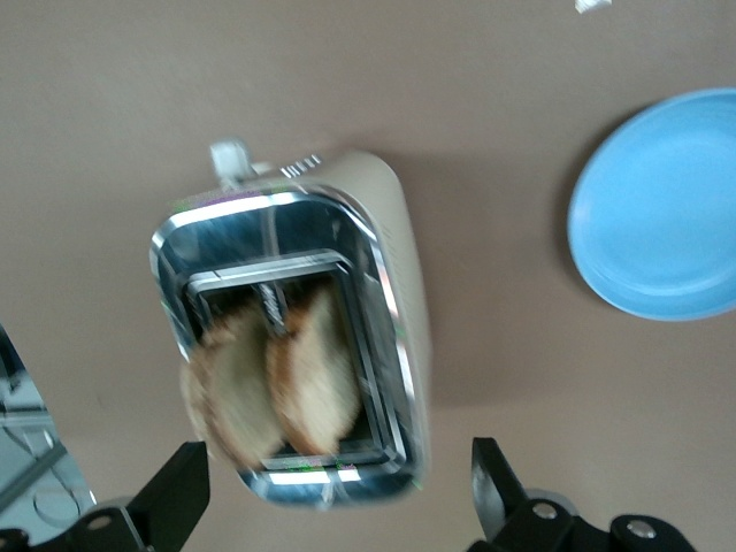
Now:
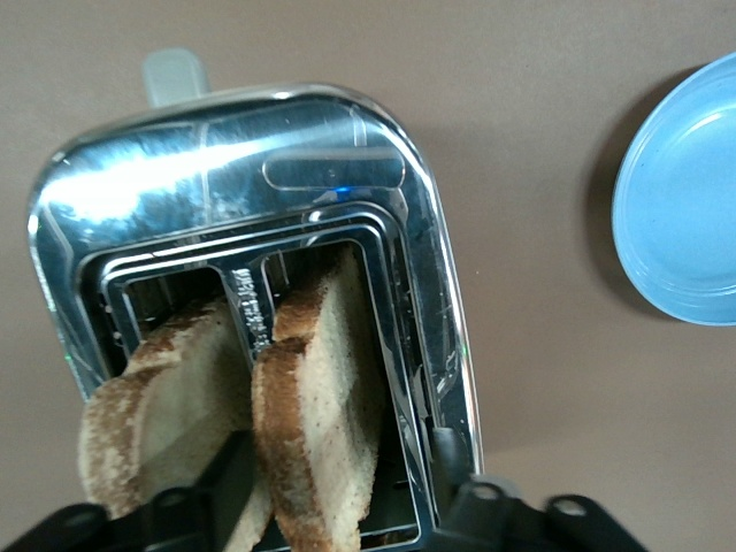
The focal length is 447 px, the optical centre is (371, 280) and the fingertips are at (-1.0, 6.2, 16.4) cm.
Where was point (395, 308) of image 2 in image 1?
[358, 314]
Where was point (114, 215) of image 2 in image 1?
[196, 255]
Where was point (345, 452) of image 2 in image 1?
[330, 395]
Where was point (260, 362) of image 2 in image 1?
[271, 342]
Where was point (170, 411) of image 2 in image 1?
[229, 366]
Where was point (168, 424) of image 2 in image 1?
[228, 373]
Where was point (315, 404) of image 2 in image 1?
[305, 366]
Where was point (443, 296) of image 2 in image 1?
[386, 308]
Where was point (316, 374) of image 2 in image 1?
[306, 349]
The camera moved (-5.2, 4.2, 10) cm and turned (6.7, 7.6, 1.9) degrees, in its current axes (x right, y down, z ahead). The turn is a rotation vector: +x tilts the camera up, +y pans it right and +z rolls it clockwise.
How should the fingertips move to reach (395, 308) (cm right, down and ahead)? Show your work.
Same point in image 1: (358, 314)
Lens distortion: small
Without the rotation = (358, 314) rotated by (-6.7, -7.6, -1.9) degrees = (299, 370)
Shift in x = 299 - 395 = -96 px
Pixels from centre = 299 - 371 = -72 px
Depth = (focal length · move right - pixels from centre · move ahead) / shift = (447 · (-5.2) - (-72) · 10) / (-96) = (-2324.4 - (-720)) / (-96) = -1604.4 / (-96) = 16.7 cm
Right of the camera = (x - centre x) · depth / focal length = (395 - 371) · 16.7 / 447 = 0.9 cm
Down from the camera = (y - centre y) · depth / focal length = (308 - 280) · 16.7 / 447 = 1.0 cm
Offset = (right, down, depth) - fingertips = (0.9, 1.0, 16.7) - (-1.0, 6.2, 16.4) = (1.9, -5.2, 0.3) cm
Between the fingers? no
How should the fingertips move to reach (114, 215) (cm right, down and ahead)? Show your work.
Same point in image 1: (196, 255)
Lens distortion: small
Without the rotation = (196, 255) rotated by (-6.7, -7.6, -1.9) degrees = (123, 315)
Shift in y = 315 - 215 = 100 px
Pixels from centre = 315 - 280 = 35 px
Depth = (focal length · move down - pixels from centre · move ahead) / shift = (447 · 4.2 - 35 · 10) / 100 = (1877.4 - 350) / 100 = 1527.4 / 100 = 15.3 cm
Right of the camera = (x - centre x) · depth / focal length = (114 - 371) · 15.3 / 447 = -8.8 cm
Down from the camera = (y - centre y) · depth / focal length = (215 - 280) · 15.3 / 447 = -2.2 cm
Offset = (right, down, depth) - fingertips = (-8.8, -2.2, 15.3) - (-1.0, 6.2, 16.4) = (-7.8, -8.4, -1.1) cm
Between the fingers? no
